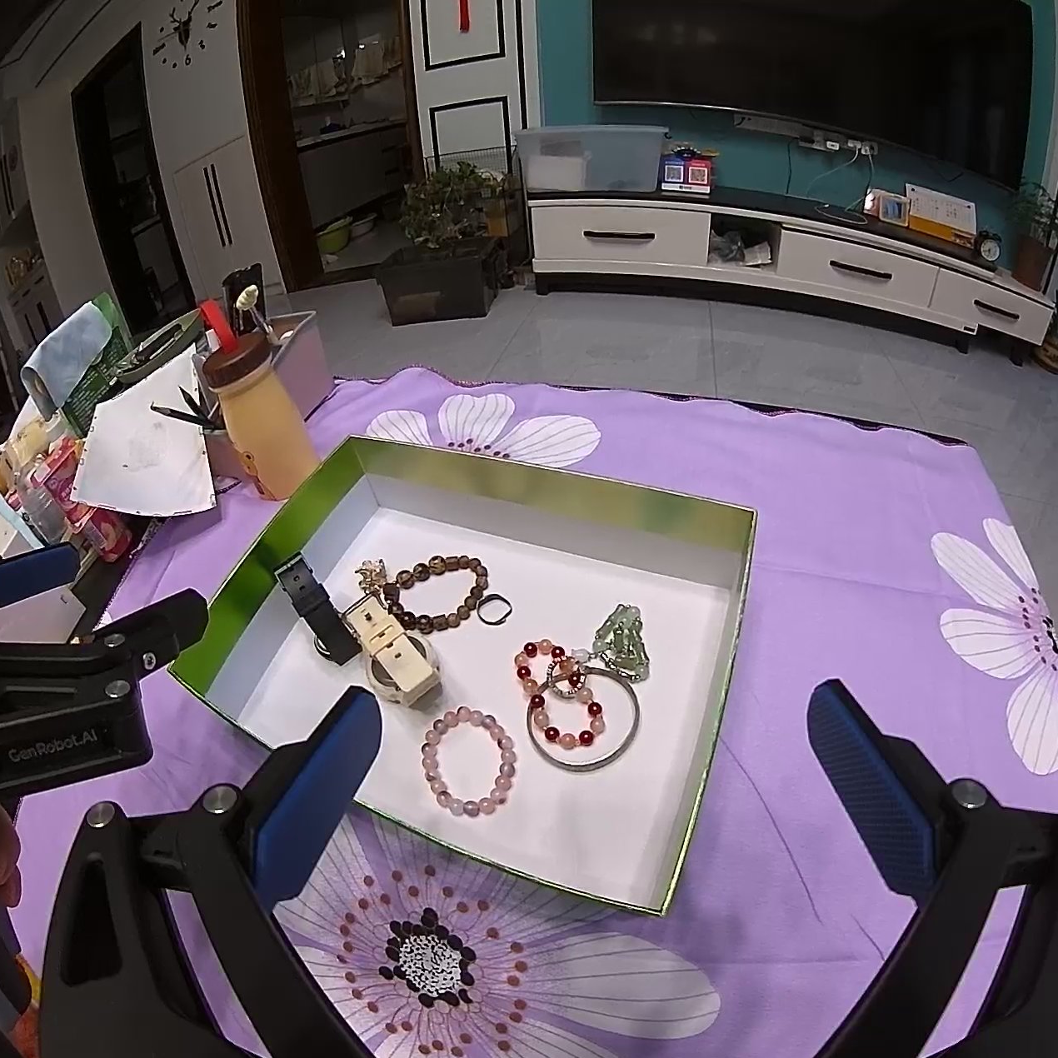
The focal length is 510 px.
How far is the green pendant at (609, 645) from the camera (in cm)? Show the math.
True size ≈ 3.0 cm
Endpoints: (592, 649), (642, 640)
Apparent size = √((642 - 592)² + (649 - 640)²) = 51 px
Depth = focal length · true size / apparent size = 510 · 3.0 / 51 = 30.0 cm
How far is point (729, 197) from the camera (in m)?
1.420
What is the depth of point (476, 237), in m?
1.604
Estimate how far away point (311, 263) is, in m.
2.160
